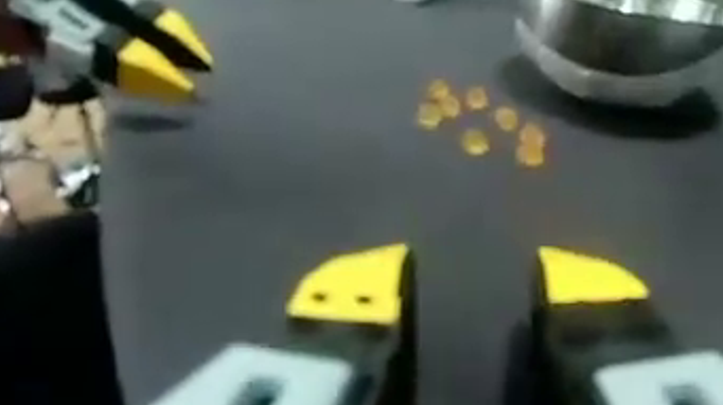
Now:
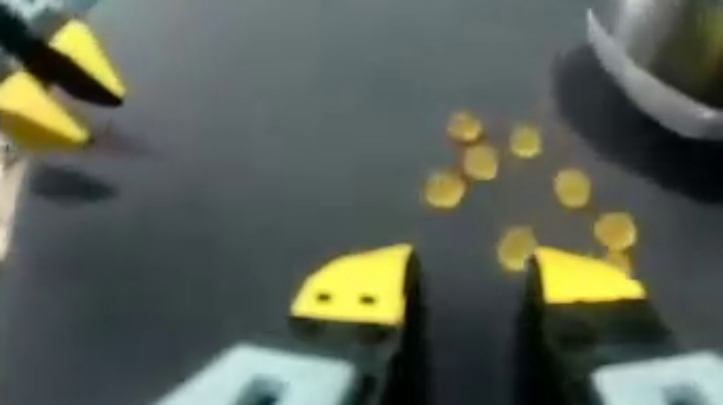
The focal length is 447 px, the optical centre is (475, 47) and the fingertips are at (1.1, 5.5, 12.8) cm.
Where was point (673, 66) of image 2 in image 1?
[571, 47]
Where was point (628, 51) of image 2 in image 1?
[542, 41]
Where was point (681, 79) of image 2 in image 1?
[577, 55]
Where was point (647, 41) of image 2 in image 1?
[556, 34]
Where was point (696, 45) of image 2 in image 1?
[589, 36]
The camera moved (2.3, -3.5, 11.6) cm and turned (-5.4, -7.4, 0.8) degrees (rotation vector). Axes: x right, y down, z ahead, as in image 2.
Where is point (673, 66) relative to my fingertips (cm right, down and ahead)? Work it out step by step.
Same point in image 1: (571, 47)
Lens distortion: small
Corrected for the turn = (571, 47) rotated by (5.4, 7.4, -0.8) degrees = (634, 2)
Disparity in y = 2 - 66 = -64 px
Pixels from centre = 2 - 47 = -45 px
Depth = (focal length * move down - pixels from centre * move ahead) / disparity = (447 * (-3.5) - (-45) * 11.6) / (-64) = (-1564.5 - (-522)) / (-64) = -1042.5 / (-64) = 16.3 cm
Right of the camera: about 7.7 cm
Down from the camera: about 0.8 cm
From the fingertips = (right, down, depth) - fingertips = (7.7, 0.8, 16.3) - (1.1, 5.5, 12.8) = (6.6, -4.7, 3.5) cm
Between the fingers? no
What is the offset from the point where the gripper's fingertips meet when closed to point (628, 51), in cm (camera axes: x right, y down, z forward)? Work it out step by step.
Same point in image 1: (542, 41)
Lens distortion: small
Corrected for the turn = (542, 41) rotated by (5.4, 7.4, -0.8) degrees = (603, -4)
Disparity in y = -4 - 51 = -55 px
Pixels from centre = -4 - 47 = -51 px
Depth = (focal length * move down - pixels from centre * move ahead) / disparity = (447 * (-3.5) - (-51) * 11.6) / (-55) = (-1564.5 - (-591.6)) / (-55) = -972.9 / (-55) = 17.7 cm
Right of the camera: about 6.3 cm
Down from the camera: about 0.2 cm
From the fingertips = (right, down, depth) - fingertips = (6.3, 0.2, 17.7) - (1.1, 5.5, 12.8) = (5.2, -5.3, 4.9) cm
Between the fingers? no
